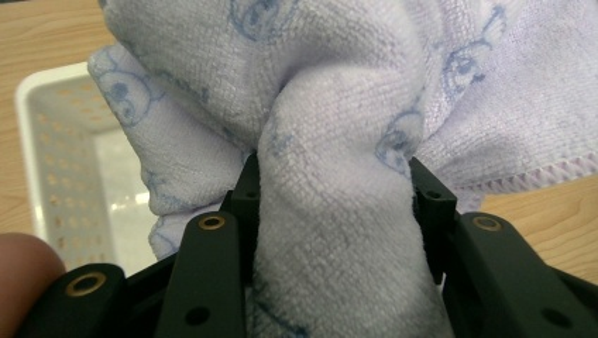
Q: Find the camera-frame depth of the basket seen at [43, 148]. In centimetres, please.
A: 21.0 cm
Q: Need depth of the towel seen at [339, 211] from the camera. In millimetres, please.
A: 66 mm
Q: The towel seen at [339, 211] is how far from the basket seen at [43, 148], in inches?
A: 9.3 in
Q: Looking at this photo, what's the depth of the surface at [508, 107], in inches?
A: 4.3 in
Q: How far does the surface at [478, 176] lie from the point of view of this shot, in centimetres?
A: 12.0 cm
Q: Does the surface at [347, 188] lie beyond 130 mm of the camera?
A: no
